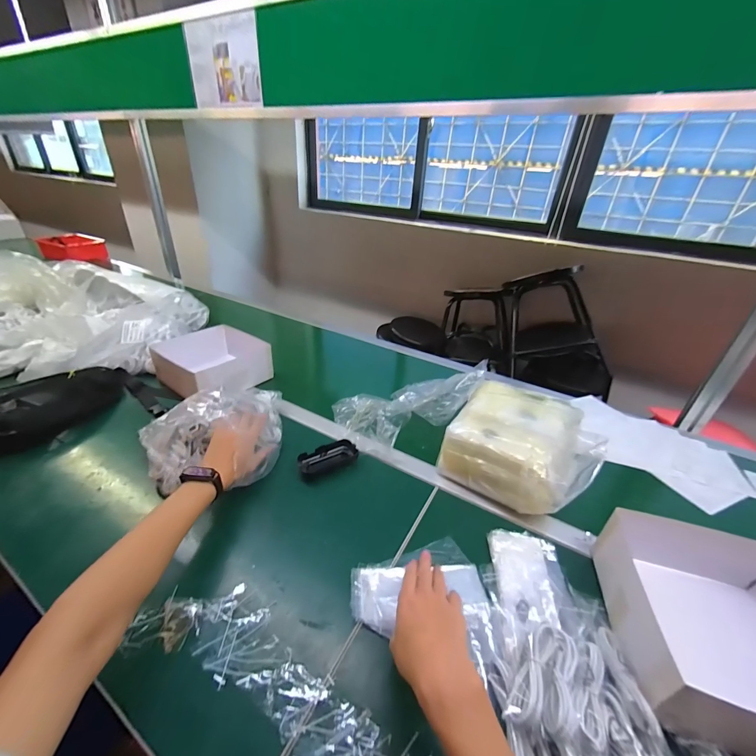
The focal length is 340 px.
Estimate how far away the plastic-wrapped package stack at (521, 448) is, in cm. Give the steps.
Endpoints: (456, 415), (592, 481)
Actual size ~ 27.7 cm
Size in pixels = sqrt((592 - 456)**2 + (481 - 415)**2) = 151 px
Distance from the camera = focal length * actual size / size in pixels = 340 * 27.7 / 151 = 62.4 cm
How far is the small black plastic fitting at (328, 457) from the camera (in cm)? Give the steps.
Endpoints: (298, 470), (356, 447)
Actual size ~ 11.8 cm
Size in pixels = sqrt((356 - 298)**2 + (470 - 447)**2) = 62 px
Distance from the camera = focal length * actual size / size in pixels = 340 * 11.8 / 62 = 64.7 cm
